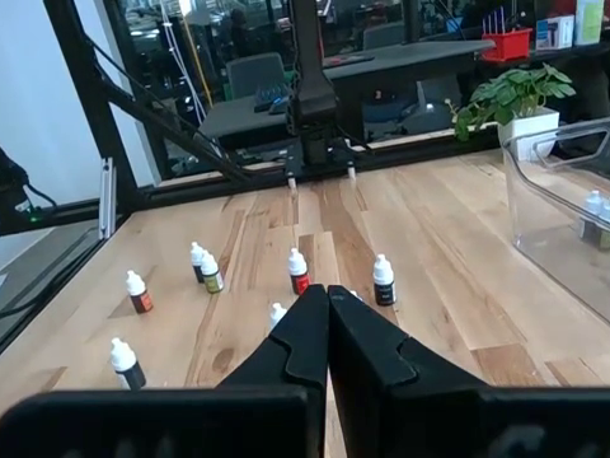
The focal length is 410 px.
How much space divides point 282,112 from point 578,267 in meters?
0.855

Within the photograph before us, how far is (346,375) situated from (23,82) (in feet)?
10.779

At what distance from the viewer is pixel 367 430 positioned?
0.068m

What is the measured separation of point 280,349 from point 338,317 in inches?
0.75

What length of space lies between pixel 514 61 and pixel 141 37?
2712mm

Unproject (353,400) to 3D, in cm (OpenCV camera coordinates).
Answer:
(0.9, 3.1, 7.6)

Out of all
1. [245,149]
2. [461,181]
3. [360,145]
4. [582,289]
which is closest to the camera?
[582,289]

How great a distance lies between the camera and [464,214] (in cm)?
52.7

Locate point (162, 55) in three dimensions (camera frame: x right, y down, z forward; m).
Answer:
(-1.154, -1.399, 3.296)

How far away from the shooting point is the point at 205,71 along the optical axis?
10.969ft

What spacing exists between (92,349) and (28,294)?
20.8cm

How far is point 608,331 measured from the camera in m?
0.312

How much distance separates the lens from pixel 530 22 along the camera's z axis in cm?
218.9

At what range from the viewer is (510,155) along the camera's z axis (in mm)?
404

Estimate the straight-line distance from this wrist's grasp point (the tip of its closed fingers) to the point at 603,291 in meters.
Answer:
0.345

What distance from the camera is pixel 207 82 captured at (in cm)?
337.8

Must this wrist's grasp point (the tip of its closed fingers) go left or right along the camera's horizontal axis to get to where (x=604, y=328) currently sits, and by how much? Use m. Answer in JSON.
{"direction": "right", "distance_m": 0.218}

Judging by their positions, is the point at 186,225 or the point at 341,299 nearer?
the point at 341,299

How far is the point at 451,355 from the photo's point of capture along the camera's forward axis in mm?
316

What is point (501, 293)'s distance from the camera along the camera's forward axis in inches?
14.74

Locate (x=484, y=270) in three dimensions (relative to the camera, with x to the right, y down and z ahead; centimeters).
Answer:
(17.5, 4.0, 41.0)

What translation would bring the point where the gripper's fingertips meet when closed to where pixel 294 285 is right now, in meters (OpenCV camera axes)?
(-0.018, 0.039, 0.316)

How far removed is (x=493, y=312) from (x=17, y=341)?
1.575ft

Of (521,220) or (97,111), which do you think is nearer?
(521,220)

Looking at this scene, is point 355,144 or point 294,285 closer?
point 294,285

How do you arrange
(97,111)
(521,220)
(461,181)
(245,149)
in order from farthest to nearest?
1. (245,149)
2. (97,111)
3. (461,181)
4. (521,220)

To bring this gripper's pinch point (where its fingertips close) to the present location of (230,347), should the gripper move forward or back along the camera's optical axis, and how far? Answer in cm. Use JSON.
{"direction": "forward", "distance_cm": 25.9}
